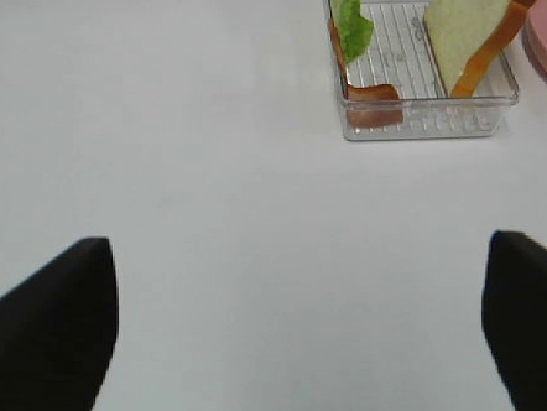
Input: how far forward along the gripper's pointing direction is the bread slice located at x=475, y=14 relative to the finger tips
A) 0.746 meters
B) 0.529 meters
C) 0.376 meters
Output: C) 0.376 meters
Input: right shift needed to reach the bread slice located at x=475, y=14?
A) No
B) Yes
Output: B) Yes
